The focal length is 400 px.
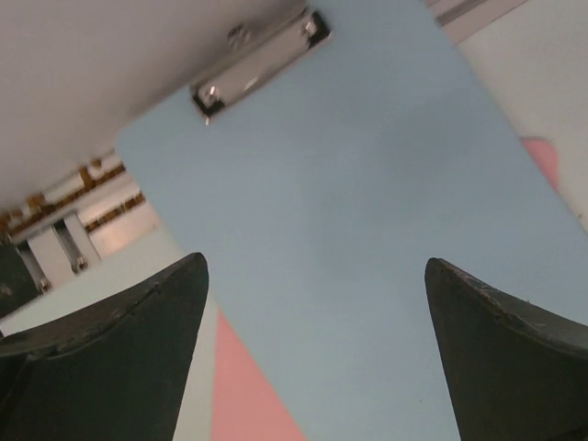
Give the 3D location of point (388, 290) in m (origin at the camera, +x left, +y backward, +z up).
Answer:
(-0.060, -0.246, -0.044)

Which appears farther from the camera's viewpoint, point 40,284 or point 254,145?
point 40,284

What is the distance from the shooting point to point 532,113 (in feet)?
0.84

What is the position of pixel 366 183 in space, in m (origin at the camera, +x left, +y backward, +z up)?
(-0.047, -0.251, 0.024)

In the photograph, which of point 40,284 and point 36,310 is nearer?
point 36,310

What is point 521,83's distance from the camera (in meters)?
0.26

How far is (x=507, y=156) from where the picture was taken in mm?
245

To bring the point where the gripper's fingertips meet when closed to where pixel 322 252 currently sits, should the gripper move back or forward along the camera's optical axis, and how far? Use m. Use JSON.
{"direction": "forward", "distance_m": 0.102}

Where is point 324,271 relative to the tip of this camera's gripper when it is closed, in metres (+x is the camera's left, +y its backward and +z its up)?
(-0.012, -0.101, -0.014)

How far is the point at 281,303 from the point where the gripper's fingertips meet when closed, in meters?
0.11

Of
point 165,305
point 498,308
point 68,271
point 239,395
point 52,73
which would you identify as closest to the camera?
point 498,308

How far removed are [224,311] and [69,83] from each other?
162mm

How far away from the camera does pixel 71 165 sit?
313 millimetres

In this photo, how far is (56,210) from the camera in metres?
0.32

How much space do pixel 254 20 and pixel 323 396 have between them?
0.25m

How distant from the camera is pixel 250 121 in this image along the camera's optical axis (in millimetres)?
257

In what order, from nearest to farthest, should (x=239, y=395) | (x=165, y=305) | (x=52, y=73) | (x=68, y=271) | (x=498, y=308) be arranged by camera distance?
(x=498, y=308) < (x=165, y=305) < (x=52, y=73) < (x=239, y=395) < (x=68, y=271)

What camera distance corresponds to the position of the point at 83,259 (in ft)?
0.94

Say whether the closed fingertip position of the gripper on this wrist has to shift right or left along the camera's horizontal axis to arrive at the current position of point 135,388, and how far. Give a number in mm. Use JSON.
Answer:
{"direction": "left", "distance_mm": 45}

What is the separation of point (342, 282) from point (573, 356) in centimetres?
19.0

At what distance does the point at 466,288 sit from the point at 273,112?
0.18 metres

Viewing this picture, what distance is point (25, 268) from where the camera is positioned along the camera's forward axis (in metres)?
0.29

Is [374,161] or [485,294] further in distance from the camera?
[374,161]

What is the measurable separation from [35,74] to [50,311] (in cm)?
14.9

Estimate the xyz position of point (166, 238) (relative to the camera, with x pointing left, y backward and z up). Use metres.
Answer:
(0.084, -0.266, -0.012)

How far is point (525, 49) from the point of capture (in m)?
0.26
